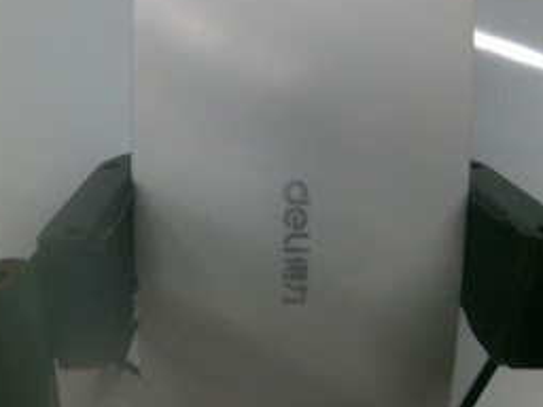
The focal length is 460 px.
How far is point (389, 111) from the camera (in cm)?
8.0
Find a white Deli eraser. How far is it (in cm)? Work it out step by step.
Position in the image: (302, 49)
Opposite edges: (134, 154), (467, 154)
Span in the image = 467 - 134 = 333 px
True span ≈ 6.0 cm
Depth = focal length * true span / span in the image = 460 * 6.0 / 333 = 8.3 cm
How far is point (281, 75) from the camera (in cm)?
8.0
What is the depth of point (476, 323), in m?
0.08
